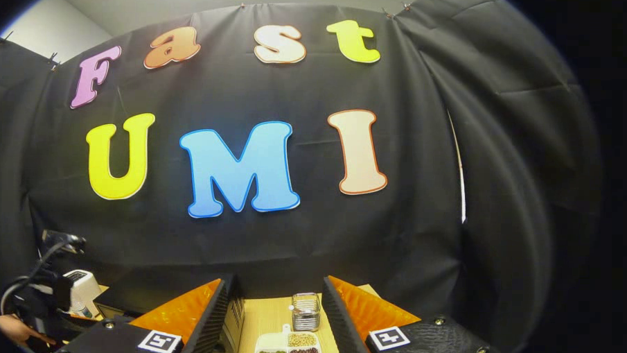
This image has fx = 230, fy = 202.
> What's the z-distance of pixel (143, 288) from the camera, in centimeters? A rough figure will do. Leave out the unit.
36
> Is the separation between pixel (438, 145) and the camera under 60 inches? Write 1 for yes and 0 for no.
1
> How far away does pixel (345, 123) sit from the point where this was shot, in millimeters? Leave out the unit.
688
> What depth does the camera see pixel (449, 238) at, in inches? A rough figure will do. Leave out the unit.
27
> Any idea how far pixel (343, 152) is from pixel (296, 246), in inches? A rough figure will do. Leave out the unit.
14
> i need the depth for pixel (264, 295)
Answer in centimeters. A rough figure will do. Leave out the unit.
63
